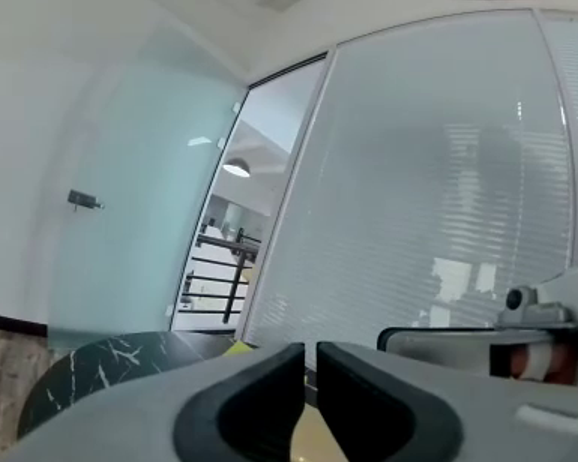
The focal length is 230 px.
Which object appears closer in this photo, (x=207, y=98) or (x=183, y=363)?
(x=183, y=363)

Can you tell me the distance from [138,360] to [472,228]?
102.5 cm

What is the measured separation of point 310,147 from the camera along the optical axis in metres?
1.093

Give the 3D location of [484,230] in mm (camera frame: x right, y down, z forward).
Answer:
(569, -7, 525)

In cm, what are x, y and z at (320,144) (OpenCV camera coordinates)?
(14.6, -41.8, 104.8)

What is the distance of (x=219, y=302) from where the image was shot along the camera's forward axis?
258.9 cm

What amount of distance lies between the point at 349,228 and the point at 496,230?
50.5cm

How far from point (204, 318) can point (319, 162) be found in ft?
7.206

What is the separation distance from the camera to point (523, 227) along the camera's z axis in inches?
17.59

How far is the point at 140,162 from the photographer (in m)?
1.395

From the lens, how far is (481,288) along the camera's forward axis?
498mm

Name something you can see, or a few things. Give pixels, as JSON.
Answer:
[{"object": "frosted glass door", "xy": [132, 209]}]

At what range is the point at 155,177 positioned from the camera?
4.888ft

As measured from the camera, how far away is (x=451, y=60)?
2.208ft

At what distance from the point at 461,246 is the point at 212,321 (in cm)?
258.8

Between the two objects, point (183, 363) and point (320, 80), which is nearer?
point (183, 363)

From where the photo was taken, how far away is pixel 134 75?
1227mm

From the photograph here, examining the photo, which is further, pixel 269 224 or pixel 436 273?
pixel 269 224
